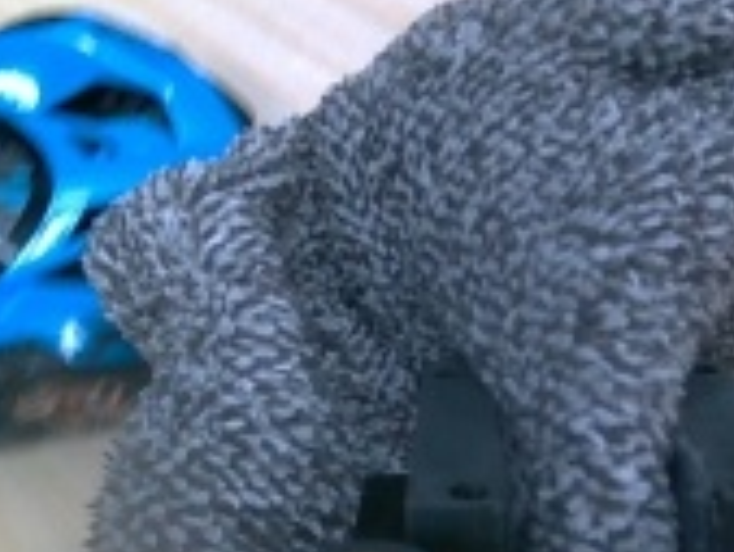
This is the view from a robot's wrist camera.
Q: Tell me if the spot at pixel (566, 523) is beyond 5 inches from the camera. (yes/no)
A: no
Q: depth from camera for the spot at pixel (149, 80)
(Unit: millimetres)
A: 164
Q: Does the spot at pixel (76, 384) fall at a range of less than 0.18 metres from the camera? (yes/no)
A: yes
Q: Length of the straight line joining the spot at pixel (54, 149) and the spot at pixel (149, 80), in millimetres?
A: 19
